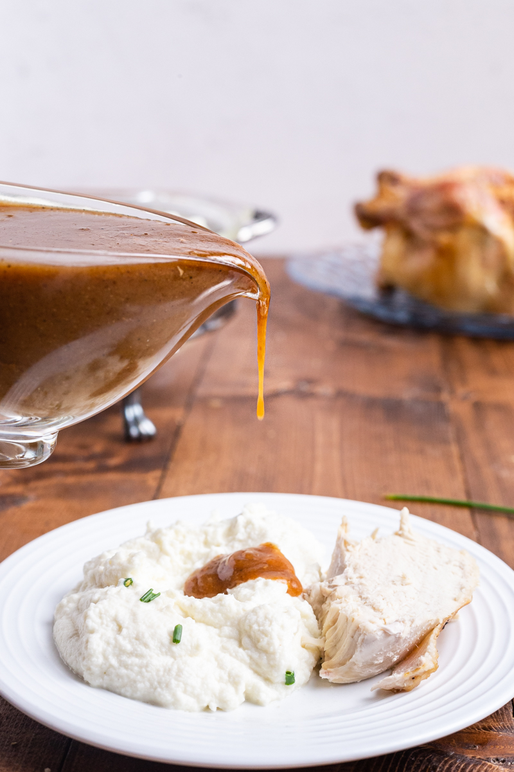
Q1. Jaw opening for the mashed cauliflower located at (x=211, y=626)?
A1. 12 cm

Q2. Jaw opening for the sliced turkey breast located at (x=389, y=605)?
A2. 7 cm

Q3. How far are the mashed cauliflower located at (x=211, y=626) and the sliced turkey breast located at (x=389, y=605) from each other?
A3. 8 cm

